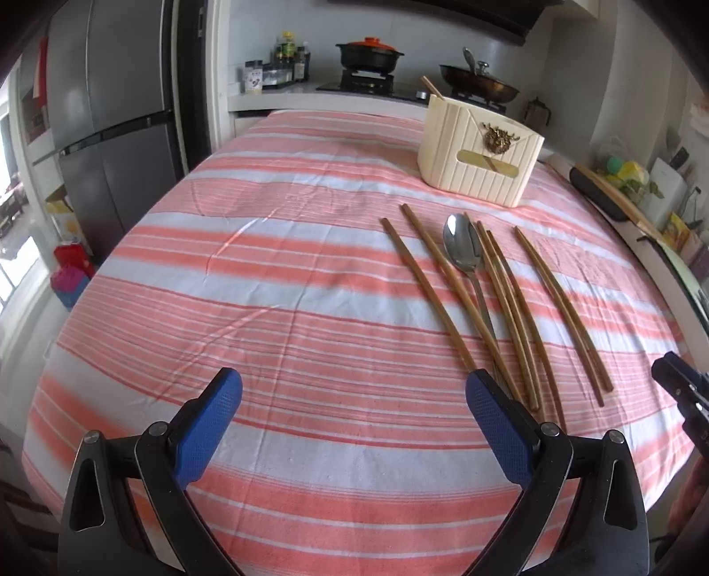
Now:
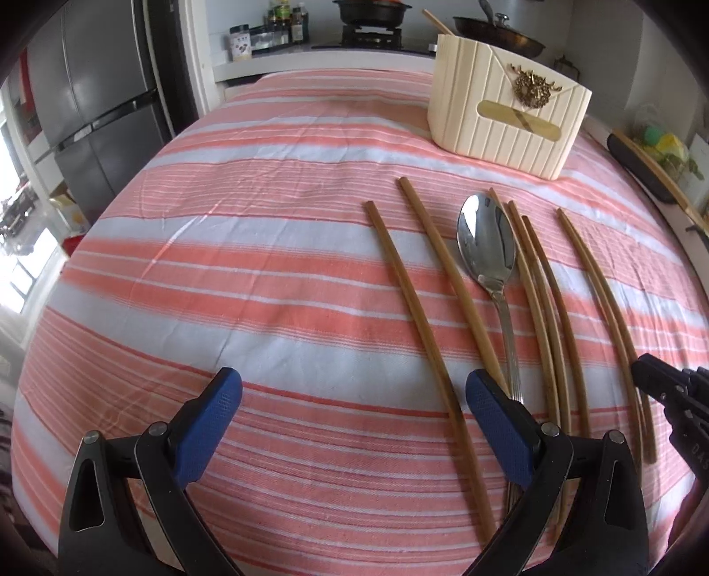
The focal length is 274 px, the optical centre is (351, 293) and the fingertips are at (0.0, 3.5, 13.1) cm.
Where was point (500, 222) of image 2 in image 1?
[471, 231]
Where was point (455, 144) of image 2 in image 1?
[439, 182]
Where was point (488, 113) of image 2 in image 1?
[464, 159]
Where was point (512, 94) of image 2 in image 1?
[482, 144]
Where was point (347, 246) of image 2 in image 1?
[375, 243]
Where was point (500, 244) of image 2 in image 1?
[471, 244]
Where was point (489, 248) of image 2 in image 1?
[464, 247]
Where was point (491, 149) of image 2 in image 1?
[465, 185]
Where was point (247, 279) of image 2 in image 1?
[310, 259]
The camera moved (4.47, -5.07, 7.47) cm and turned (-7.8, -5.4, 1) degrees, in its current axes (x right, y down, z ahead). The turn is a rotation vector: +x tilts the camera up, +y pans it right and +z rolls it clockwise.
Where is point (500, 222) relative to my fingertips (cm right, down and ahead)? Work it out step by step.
Same point in image 1: (471, 231)
Lens distortion: significant, but it mostly cancels in the depth
With the camera's turn undone = (471, 231) rotated by (7.8, 5.4, -1) degrees = (508, 184)
Shift in y = 184 - 222 = -38 px
Pixels from centre = 184 - 293 = -109 px
Depth = (focal length * move down - pixels from centre * move ahead) / shift = (274 * (-5.07) - (-109) * 7.47) / (-38) = (-1389.18 - (-814.23)) / (-38) = -574.95 / (-38) = 15.1 cm
Right of the camera ~ 9.4 cm
Down from the camera ~ -4.5 cm
From the fingertips = (right, down, depth) - fingertips = (9.4, -4.5, 15.1) - (0.0, 3.5, 13.1) = (9.4, -8.0, 2.0) cm
Would the fingertips close on that exact spot? no
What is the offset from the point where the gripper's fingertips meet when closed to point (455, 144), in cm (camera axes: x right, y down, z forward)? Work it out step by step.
Same point in image 1: (439, 182)
Lens distortion: too large to triangulate
Estimated depth ~ 23.1 cm
Right of the camera ~ 10.3 cm
Down from the camera ~ -14.9 cm
From the fingertips = (right, down, depth) - fingertips = (10.3, -14.9, 23.1) - (0.0, 3.5, 13.1) = (10.3, -18.4, 10.0) cm
Would the fingertips close on that exact spot? no
